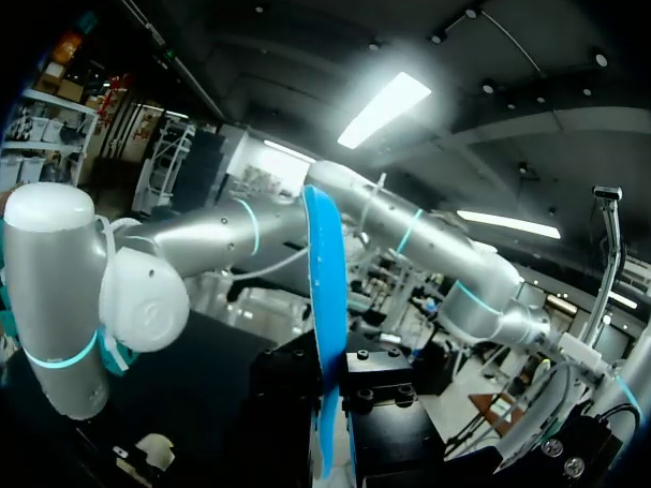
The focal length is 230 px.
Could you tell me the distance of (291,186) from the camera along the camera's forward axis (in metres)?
4.91

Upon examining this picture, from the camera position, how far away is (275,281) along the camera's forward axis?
141.8 centimetres

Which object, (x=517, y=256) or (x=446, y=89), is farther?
(x=517, y=256)

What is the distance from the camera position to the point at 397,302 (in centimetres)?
208.6

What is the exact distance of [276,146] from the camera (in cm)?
473.2

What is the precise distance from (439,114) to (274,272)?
2.62 metres

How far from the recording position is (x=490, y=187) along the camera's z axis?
2979mm

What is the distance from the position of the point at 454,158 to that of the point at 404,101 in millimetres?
1705

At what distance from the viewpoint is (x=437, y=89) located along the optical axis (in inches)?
74.42

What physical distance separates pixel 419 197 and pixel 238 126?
456.3 centimetres

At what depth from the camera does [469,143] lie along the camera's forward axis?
214.6cm

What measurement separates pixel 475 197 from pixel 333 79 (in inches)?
132.43

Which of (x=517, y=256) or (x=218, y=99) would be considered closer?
(x=218, y=99)

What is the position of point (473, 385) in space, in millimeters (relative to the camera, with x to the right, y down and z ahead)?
(2057, 1963, 2195)

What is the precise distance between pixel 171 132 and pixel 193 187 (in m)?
3.45

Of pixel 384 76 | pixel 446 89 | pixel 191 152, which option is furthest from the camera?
pixel 384 76

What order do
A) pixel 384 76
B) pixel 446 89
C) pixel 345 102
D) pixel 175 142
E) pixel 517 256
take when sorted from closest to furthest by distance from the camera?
1. pixel 446 89
2. pixel 384 76
3. pixel 345 102
4. pixel 175 142
5. pixel 517 256

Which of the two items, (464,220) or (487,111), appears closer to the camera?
(487,111)

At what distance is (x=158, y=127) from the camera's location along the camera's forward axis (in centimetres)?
328.1

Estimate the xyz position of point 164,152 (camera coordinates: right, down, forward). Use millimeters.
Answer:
(-3336, -1907, 3549)

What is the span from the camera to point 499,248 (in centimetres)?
461.3

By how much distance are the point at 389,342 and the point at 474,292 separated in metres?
1.76

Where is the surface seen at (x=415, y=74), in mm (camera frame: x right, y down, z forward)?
(983, -1893, 1849)
